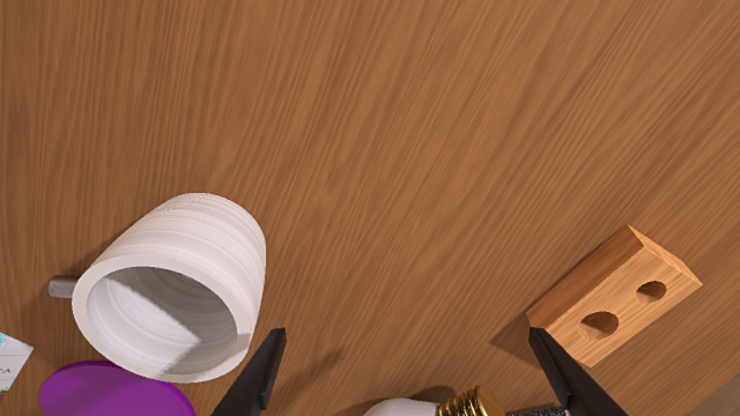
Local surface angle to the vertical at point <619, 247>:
0 degrees
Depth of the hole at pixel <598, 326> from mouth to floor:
0.012 metres
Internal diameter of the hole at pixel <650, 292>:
0.013 metres
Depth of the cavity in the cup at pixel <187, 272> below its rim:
0.047 metres
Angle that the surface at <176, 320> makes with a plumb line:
6 degrees
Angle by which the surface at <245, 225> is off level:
80 degrees
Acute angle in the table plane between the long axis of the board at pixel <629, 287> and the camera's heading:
30 degrees
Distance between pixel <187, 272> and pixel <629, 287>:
0.175 metres
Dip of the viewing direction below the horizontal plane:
59 degrees
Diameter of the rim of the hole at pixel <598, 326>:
0.018 metres
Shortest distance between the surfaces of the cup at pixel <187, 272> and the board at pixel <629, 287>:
0.124 metres
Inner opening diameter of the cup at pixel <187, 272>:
0.053 metres
